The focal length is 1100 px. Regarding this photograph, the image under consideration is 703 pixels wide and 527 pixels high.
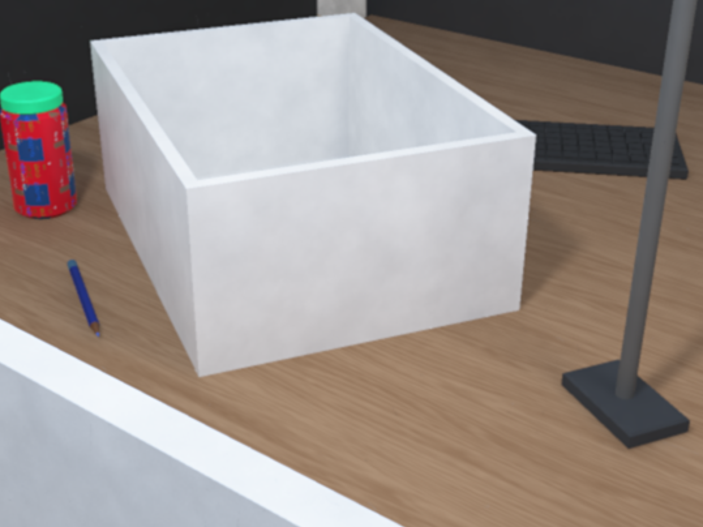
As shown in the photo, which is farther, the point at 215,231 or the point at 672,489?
the point at 215,231

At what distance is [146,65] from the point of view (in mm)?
1171

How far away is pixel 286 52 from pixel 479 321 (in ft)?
1.37

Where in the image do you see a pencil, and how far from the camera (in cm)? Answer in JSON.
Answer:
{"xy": [84, 296], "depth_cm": 99.8}

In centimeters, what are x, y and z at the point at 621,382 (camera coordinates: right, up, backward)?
(20.8, -9.2, -85.1)

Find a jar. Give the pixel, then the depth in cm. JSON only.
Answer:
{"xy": [38, 150], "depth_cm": 111.6}

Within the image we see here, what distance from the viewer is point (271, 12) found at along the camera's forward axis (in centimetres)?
185.4

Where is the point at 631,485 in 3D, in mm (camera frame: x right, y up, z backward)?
(200, -159, -788)

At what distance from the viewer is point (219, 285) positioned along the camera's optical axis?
0.87m

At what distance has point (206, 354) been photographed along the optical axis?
0.90m

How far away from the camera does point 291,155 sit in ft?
4.22

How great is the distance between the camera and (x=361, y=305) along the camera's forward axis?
933 millimetres

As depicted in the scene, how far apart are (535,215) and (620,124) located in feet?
1.01

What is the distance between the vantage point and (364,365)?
92.0cm

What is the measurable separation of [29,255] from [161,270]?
0.18 meters

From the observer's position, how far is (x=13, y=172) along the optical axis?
3.720 ft

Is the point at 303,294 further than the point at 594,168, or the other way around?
the point at 594,168

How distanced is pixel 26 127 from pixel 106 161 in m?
0.11

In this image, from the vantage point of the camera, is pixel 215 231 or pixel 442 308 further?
pixel 442 308
